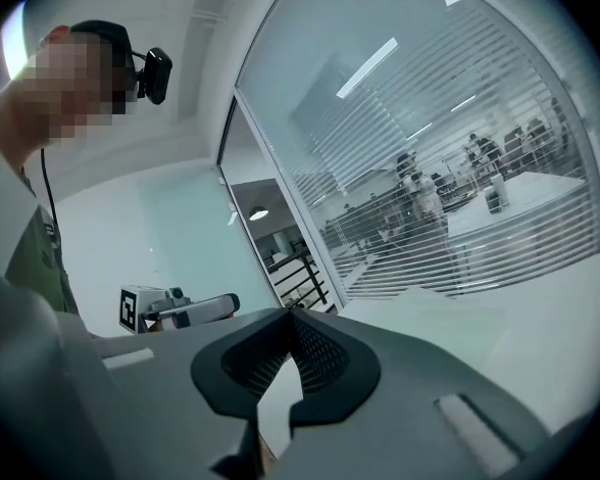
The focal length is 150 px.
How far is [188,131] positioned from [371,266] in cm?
243.7

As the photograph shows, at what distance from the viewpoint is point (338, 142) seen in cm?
49.7

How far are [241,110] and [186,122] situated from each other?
1.269 m

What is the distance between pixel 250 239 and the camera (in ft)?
4.948

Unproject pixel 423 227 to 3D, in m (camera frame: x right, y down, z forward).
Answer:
(0.388, -0.036, 0.409)

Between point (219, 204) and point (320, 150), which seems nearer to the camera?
point (320, 150)

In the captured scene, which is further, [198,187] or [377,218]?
[198,187]

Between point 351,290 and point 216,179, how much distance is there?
5.326 ft

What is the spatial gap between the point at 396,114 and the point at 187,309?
631mm

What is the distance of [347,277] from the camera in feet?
2.343

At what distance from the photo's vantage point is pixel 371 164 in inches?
17.83

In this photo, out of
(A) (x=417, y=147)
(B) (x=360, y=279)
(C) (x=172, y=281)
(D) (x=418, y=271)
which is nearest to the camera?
(A) (x=417, y=147)

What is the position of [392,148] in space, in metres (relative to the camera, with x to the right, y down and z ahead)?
(0.282, -0.272, 0.384)

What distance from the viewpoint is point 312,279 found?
86.13 inches

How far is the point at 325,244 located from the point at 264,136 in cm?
68.6

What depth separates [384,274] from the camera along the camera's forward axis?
57.4 centimetres

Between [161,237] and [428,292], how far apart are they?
173.9 cm

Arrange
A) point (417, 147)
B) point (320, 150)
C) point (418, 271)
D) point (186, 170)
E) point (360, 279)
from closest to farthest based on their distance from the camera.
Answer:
point (417, 147) < point (418, 271) < point (320, 150) < point (360, 279) < point (186, 170)

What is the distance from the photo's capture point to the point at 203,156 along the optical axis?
57.47 inches

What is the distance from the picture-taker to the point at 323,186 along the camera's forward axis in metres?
0.624

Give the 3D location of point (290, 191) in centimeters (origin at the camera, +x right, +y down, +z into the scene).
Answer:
(-4.9, -25.0, 76.6)

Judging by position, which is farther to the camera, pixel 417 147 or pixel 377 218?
pixel 377 218

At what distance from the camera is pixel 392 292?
0.553m
